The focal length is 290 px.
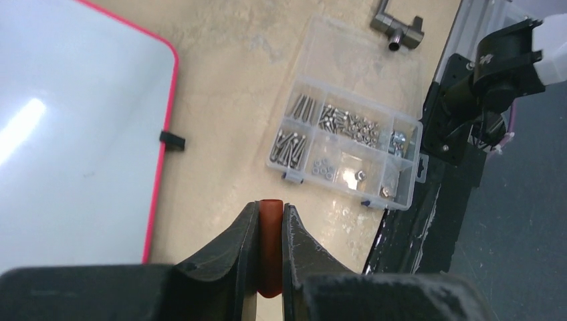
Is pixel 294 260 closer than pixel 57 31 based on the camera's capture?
Yes

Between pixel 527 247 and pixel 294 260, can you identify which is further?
pixel 527 247

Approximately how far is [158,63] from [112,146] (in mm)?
117

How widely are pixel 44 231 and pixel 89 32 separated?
8.14 inches

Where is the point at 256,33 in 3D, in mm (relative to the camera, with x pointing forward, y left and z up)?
(440, 49, 200)

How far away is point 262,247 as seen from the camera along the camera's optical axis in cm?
12.2

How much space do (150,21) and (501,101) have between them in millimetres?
487

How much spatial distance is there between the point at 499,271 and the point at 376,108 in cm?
30.0

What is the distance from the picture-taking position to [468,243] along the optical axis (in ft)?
1.369

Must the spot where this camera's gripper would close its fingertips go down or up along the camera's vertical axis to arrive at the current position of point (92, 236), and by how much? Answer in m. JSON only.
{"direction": "down", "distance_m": 0.048}

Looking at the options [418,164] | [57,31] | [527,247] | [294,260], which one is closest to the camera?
[294,260]

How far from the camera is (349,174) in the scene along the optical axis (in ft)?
1.331

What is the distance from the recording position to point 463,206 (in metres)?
0.429

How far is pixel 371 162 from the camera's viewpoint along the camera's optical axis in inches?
16.26

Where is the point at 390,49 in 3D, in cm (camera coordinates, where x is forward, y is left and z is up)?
(48.2, -17.2, 19.1)

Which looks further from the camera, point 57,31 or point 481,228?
point 481,228

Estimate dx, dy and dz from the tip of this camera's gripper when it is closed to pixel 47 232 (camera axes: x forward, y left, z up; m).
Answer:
(0.110, 0.211, -0.039)

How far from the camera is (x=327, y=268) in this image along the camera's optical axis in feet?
0.248

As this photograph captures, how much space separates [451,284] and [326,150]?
0.374m

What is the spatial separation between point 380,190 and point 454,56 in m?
0.304

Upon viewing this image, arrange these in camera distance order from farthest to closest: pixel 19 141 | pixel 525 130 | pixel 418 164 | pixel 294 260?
pixel 525 130 → pixel 418 164 → pixel 19 141 → pixel 294 260

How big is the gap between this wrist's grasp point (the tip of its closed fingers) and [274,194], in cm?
23.7

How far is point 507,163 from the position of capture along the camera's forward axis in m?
0.467

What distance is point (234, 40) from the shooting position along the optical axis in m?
0.429

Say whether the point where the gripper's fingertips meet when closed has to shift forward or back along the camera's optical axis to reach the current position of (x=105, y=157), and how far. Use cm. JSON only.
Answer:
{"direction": "forward", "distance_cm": 15.1}

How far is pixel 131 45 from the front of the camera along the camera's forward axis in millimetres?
331

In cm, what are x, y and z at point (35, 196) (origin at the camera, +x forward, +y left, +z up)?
(25.6, 22.8, -3.0)
